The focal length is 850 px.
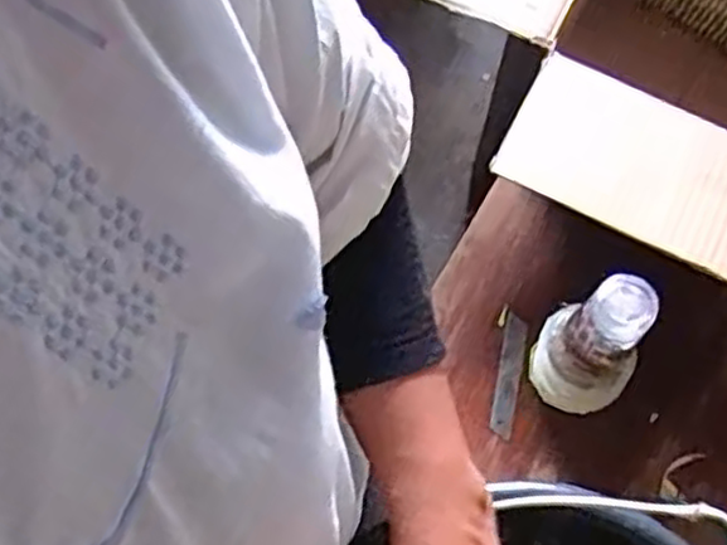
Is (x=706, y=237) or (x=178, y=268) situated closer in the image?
(x=178, y=268)

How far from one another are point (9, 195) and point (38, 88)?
0.082ft

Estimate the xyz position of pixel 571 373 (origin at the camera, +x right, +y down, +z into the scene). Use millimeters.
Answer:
(158, 76, 637)

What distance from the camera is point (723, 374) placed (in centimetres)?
64.1

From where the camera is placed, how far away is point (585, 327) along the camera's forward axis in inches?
21.93

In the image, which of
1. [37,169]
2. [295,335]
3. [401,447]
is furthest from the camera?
[401,447]

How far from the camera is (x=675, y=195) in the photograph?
582 millimetres

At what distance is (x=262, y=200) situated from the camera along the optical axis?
238mm

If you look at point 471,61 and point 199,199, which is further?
point 471,61

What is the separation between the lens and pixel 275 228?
0.242 metres

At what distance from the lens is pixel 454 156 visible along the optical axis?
147.9 centimetres

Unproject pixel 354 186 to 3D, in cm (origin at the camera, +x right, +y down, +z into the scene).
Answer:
(-0.4, -3.9, 38.3)

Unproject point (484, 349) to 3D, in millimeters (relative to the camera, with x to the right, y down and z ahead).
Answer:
(103, 65, 715)

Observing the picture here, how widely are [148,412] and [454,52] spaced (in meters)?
1.370

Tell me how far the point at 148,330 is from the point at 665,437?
1.815 ft

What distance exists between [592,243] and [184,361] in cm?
51.8

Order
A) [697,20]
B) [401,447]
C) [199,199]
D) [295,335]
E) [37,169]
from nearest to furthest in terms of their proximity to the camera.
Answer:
[37,169], [199,199], [295,335], [401,447], [697,20]

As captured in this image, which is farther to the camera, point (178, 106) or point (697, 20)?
point (697, 20)

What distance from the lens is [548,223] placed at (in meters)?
0.710

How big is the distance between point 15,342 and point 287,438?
0.285 feet

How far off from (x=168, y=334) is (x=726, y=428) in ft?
1.796

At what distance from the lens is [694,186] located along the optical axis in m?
0.588

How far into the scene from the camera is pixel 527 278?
713mm
